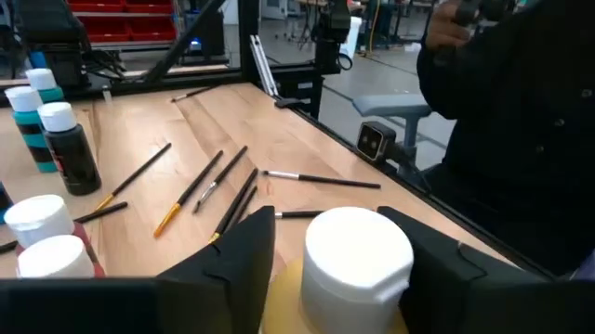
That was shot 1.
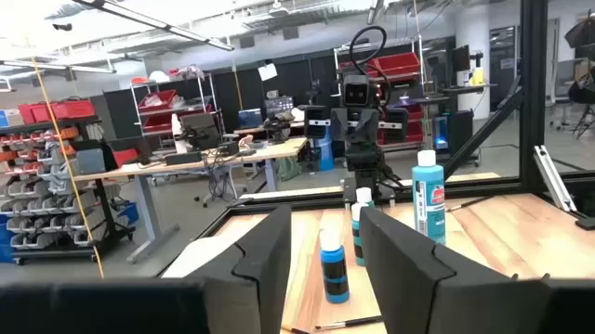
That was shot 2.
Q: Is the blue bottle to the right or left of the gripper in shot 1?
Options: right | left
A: left
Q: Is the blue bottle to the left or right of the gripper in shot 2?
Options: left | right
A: right
